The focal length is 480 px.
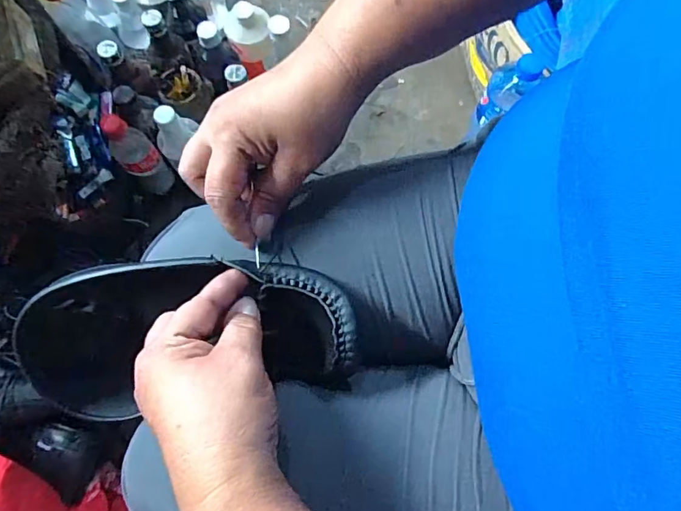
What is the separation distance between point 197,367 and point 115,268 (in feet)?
0.32

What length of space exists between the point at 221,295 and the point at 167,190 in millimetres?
587

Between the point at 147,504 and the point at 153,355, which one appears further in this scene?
the point at 147,504

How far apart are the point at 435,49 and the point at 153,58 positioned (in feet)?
1.98

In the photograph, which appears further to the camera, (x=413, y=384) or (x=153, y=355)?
(x=413, y=384)

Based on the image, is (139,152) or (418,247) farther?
(139,152)

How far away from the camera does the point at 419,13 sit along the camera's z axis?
26.4cm

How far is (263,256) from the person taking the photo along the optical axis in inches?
12.47

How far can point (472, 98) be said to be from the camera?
2.768 feet

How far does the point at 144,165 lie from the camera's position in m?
0.72

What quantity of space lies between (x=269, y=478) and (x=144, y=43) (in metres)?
0.76

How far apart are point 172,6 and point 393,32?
2.047ft

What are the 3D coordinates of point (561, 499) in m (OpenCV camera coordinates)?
(0.104, 0.115, 0.228)

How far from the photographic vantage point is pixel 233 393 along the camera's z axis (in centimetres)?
22.2

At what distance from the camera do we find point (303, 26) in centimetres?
91.0

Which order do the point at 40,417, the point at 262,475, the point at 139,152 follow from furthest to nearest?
1. the point at 139,152
2. the point at 40,417
3. the point at 262,475

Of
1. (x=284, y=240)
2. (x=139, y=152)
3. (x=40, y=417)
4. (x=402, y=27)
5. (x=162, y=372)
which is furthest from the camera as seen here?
(x=139, y=152)

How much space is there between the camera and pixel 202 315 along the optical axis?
257 millimetres

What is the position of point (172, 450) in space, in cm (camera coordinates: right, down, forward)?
(-7.6, 8.8, 21.5)

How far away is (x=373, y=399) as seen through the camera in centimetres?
31.3

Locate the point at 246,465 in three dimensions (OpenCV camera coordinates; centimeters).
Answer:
(-4.1, 9.1, 20.7)

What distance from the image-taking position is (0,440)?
0.57 meters

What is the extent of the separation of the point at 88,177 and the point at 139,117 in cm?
13.5
